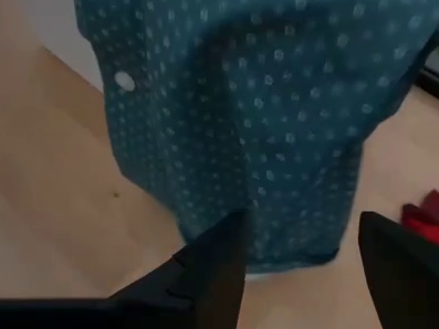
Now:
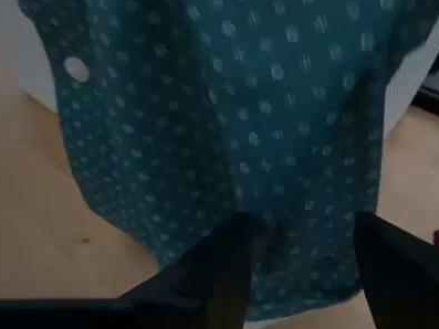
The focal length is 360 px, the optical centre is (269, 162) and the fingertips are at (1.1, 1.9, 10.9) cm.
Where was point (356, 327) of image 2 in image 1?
[337, 283]
